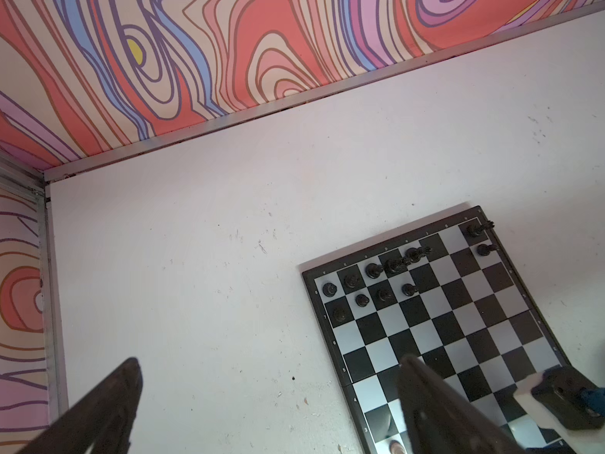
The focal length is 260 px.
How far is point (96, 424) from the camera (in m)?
0.075
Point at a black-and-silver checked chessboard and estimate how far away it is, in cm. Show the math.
Location: (471, 326)
Edges: (343, 387), (539, 315)
Span in the image = √((539 − 343)² + (387 − 315)²) = 209 px
Real span ≈ 27.6 cm
Distance from the camera = focal length × real span ÷ span in the image = 260 × 27.6 ÷ 209 = 34.3 cm
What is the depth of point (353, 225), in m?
0.396
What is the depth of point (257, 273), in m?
0.382
